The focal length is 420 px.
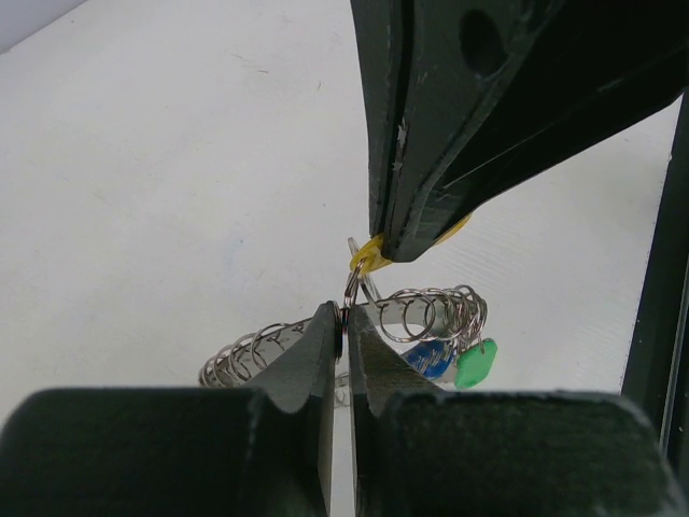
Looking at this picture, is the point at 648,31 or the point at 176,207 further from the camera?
the point at 176,207

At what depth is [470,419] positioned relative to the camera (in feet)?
0.108

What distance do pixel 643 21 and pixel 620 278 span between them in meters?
0.313

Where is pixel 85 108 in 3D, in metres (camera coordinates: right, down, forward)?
(-0.274, -0.165, 0.438)

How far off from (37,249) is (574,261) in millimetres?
443

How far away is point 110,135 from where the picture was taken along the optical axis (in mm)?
417

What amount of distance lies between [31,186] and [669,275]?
55.7 cm

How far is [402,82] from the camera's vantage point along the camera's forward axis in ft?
0.261

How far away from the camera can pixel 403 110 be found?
0.085 meters

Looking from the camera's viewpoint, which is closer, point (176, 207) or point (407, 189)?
point (407, 189)

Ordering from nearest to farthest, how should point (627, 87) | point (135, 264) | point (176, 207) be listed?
1. point (627, 87)
2. point (135, 264)
3. point (176, 207)

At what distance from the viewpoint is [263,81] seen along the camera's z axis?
1.505ft

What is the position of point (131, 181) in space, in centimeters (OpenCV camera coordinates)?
(-19.8, -7.7, 38.6)

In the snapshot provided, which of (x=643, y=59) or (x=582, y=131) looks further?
(x=582, y=131)

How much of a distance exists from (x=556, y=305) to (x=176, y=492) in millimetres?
338

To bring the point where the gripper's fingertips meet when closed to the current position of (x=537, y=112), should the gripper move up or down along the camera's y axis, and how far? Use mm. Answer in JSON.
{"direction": "up", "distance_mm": 49}

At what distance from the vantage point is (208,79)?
0.461 meters

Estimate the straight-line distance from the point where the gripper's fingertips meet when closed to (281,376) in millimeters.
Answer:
66

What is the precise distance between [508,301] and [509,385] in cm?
6.5

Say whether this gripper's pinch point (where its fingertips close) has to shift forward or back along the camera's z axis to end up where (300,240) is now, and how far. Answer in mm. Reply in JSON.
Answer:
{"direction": "forward", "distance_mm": 202}

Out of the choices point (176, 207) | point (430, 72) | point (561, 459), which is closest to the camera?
point (561, 459)

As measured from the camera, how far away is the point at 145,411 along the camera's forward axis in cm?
3.3

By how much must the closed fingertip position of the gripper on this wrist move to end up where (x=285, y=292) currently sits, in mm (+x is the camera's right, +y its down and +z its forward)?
(-45, 4, 178)

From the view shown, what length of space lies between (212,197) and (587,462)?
0.379m

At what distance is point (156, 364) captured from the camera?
298 mm

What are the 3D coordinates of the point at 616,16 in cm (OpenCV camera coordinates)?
(4.8, -4.4, 7.4)

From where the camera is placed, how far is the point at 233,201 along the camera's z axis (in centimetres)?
37.3
